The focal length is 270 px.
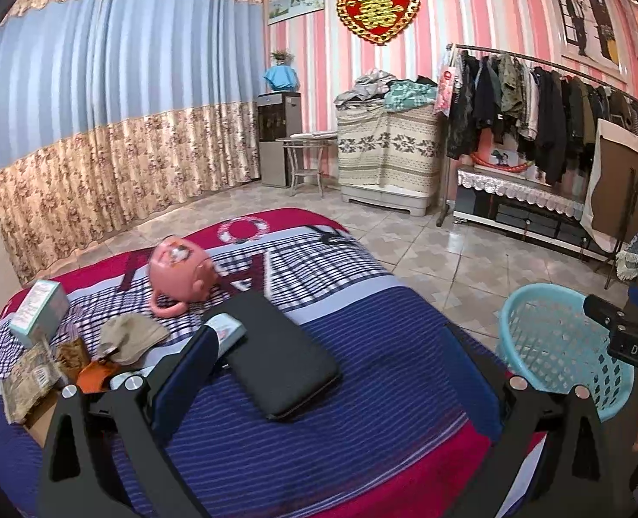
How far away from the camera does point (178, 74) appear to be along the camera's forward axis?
5.719 ft

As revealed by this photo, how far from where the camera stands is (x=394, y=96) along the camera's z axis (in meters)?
1.54

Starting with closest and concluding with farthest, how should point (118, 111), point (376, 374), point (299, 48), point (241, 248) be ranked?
point (376, 374) < point (241, 248) < point (118, 111) < point (299, 48)

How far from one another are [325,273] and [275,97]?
2563mm

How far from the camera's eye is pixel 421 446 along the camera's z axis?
0.15 metres

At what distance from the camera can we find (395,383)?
205mm

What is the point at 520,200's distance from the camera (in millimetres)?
1415

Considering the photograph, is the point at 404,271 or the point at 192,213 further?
the point at 192,213

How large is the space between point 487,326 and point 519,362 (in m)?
0.83

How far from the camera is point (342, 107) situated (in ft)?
5.93

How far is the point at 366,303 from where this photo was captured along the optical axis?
29.1 cm

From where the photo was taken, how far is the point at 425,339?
0.25m

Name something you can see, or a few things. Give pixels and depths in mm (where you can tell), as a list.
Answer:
- pink teapot-shaped toy [181, 276]: 275 mm
- small box [40, 309]
- small flat packet [228, 328]: 236 mm
- crumpled beige wad [131, 337]: 229 mm
- striped bedspread [325, 453]: 155 mm
- clothes rack [541, 91]

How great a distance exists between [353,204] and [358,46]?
5.030 ft

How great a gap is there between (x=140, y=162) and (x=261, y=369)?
2.39m

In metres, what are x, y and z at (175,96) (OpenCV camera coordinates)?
(-1.316, -1.464, 1.826)

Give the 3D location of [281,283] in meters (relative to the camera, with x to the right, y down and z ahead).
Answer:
(-0.048, 0.031, 0.340)

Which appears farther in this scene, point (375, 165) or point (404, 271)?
point (375, 165)
